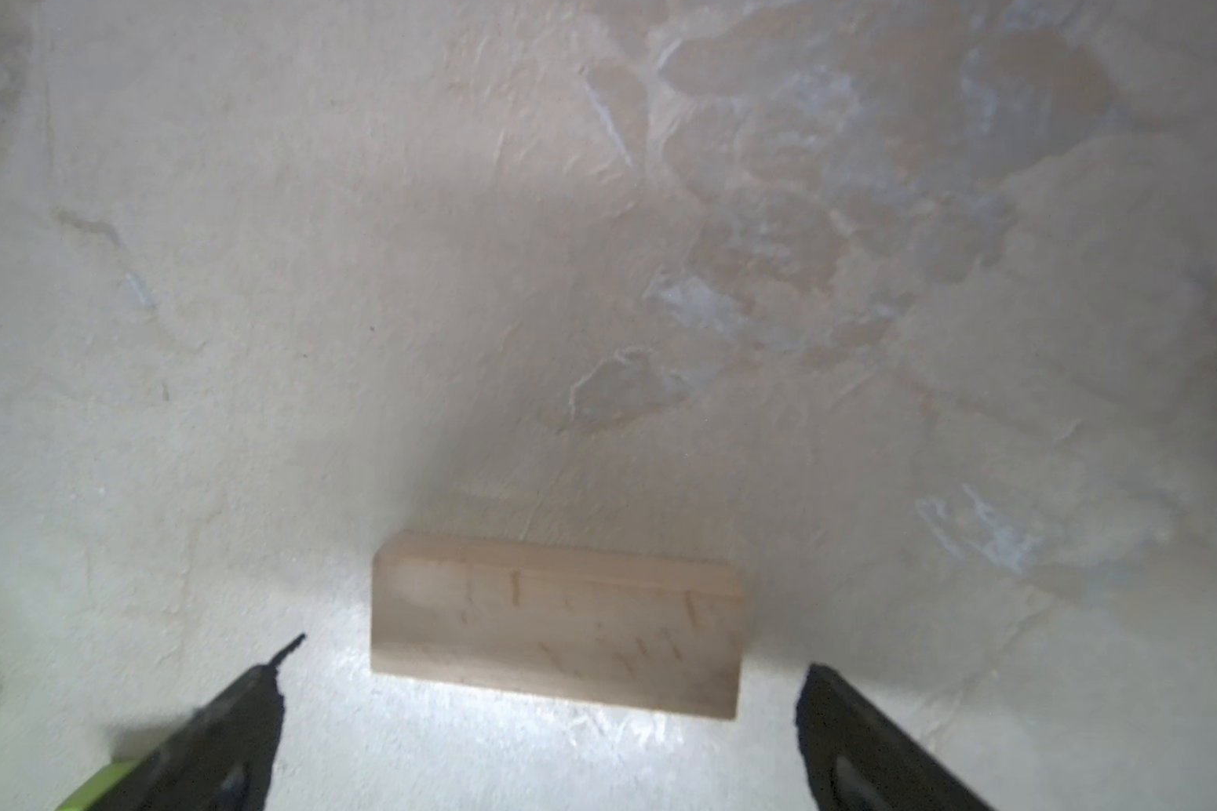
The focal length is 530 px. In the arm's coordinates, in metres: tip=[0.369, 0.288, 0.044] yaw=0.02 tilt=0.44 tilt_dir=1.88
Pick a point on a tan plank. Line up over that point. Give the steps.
Tan plank: at (558, 635)
Spot straight below the gripper: (543, 666)
Gap right in the image ≈ 0.003 m
Gap up in the image ≈ 0.006 m
Image right, in the arm's axes = (cos(yaw), sin(yaw)) = (cos(0.02), sin(0.02)) = (1.000, 0.020)
Image up, in the arm's axes = (-sin(yaw), cos(yaw)) = (-0.020, 1.000)
Move = gap right * image right + gap up * image up = 0.003 * (1.000, 0.020) + 0.006 * (-0.020, 1.000) = (0.003, 0.006) m
New position = tip + move = (0.369, 0.288) + (0.003, 0.006) = (0.372, 0.294) m
Distance to move = sqrt(0.003^2 + 0.006^2) = 0.007 m
Lined up to begin with (within 0.02 m)? 0.007 < 0.02, so yes
